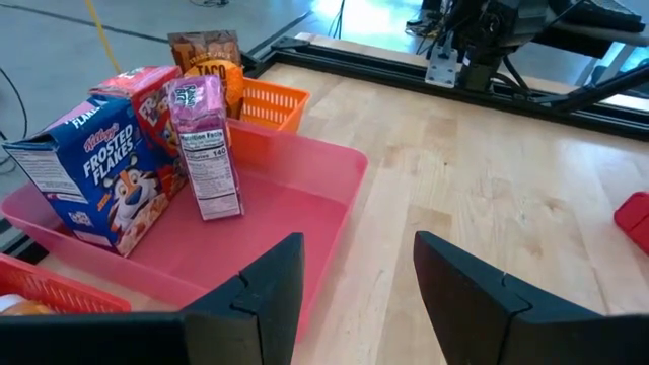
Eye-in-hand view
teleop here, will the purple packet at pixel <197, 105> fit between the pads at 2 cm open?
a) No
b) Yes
a
